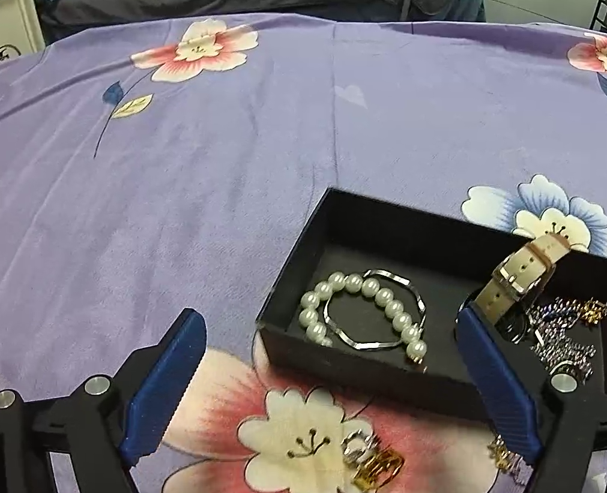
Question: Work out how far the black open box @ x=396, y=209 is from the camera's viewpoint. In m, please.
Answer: 0.194 m

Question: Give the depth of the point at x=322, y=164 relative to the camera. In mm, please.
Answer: 275 mm

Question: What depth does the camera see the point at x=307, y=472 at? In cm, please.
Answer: 14.3 cm

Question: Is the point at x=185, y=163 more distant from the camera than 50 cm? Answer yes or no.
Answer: no

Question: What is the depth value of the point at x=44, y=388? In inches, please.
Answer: 6.2 in

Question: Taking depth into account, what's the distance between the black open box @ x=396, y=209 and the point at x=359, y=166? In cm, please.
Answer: 9.0 cm

